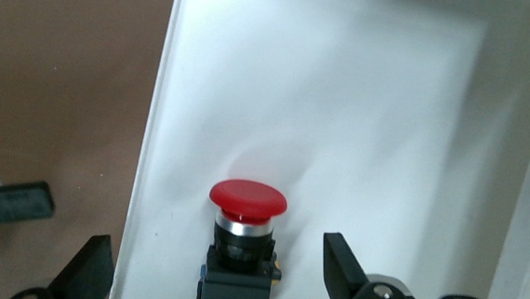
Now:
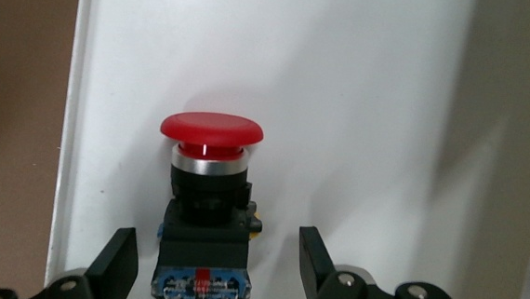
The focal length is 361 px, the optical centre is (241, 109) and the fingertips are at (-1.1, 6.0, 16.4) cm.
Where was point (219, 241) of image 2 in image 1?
[247, 284]
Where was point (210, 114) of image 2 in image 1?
[247, 182]
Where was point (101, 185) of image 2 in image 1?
[156, 229]
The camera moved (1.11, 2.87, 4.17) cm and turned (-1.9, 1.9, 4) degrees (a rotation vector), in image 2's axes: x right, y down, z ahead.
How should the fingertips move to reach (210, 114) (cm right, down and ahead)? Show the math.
Same point in image 1: (247, 182)
Lens distortion: small
With the camera's turn undone = (247, 182) rotated by (1.9, -1.9, -4) degrees = (240, 169)
Parallax in y = 169 − 114 = 55 px
Pixels from centre = 169 − 109 = 60 px
Depth = (focal length × move down − pixels from centre × move ahead) ÷ parallax = (361 × 2.87 − 60 × 4.17) ÷ 55 = (1036.07 − 250.2) ÷ 55 = 785.87 ÷ 55 = 14.3 cm
Right of the camera = (x − centre x) × depth ÷ focal length = (210 − 241) × 14.3 ÷ 361 = -1.2 cm
Down from the camera = (y − centre y) × depth ÷ focal length = (114 − 109) × 14.3 ÷ 361 = 0.2 cm
From the fingertips = (right, down, depth) − fingertips = (-1.2, 0.2, 14.3) − (-1.1, 6.0, 16.4) = (-0.1, -5.8, -2.1) cm
Between the fingers? no
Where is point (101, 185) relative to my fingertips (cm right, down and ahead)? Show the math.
Same point in image 1: (156, 229)
Lens distortion: small
With the camera's turn undone = (156, 229) rotated by (1.9, -1.9, -4) degrees = (152, 223)
Parallax in x = 152 − 101 = 51 px
Pixels from centre = 152 − 241 = -89 px
Depth = (focal length × move right − pixels from centre × move ahead) ÷ parallax = (361 × 1.11 − (-89) × 4.17) ÷ 51 = (400.71 − (-371.13)) ÷ 51 = 771.84 ÷ 51 = 15.1 cm
Right of the camera = (x − centre x) × depth ÷ focal length = (101 − 241) × 15.1 ÷ 361 = -5.9 cm
Down from the camera = (y − centre y) × depth ÷ focal length = (185 − 109) × 15.1 ÷ 361 = 3.2 cm
From the fingertips = (right, down, depth) − fingertips = (-5.9, 3.2, 15.1) − (-1.1, 6.0, 16.4) = (-4.8, -2.8, -1.3) cm
Between the fingers? no
